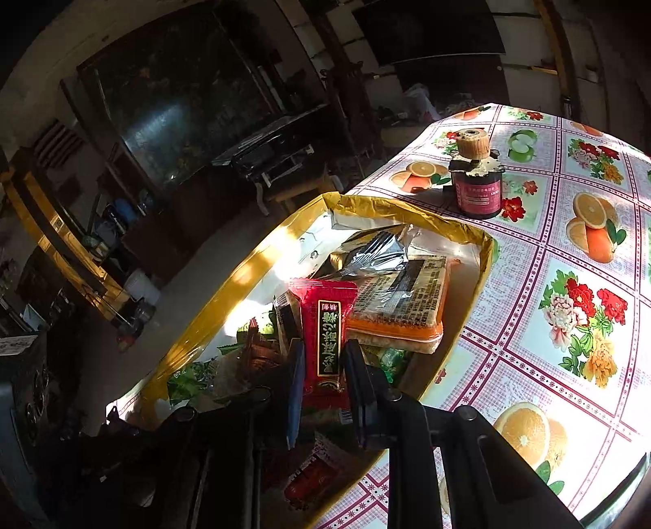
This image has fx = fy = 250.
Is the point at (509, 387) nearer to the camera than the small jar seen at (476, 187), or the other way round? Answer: the point at (509, 387)
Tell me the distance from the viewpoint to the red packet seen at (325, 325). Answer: 11.7 centimetres
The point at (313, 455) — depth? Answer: 12.2 centimetres
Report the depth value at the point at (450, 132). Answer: 35.0 centimetres
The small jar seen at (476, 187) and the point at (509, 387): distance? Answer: 18.1 centimetres
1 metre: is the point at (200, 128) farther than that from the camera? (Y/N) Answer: Y
